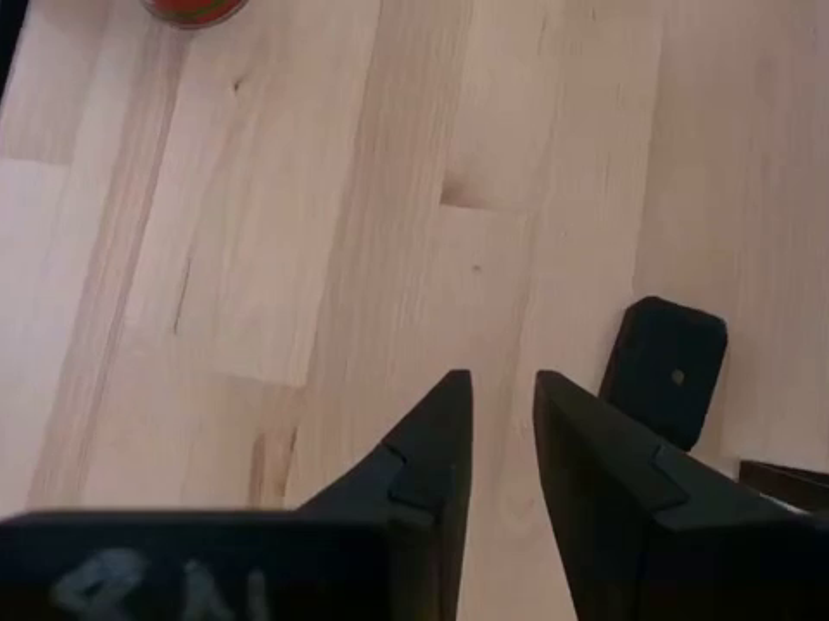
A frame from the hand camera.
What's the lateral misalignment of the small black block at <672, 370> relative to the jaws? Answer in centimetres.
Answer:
The lateral move that lines the hand up with the small black block at <672, 370> is 8.0 cm right.
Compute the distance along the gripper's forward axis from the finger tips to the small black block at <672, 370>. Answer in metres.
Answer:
Counting only the direction the gripper points, the small black block at <672, 370> is ahead of the jaw tips by 0.111 m.
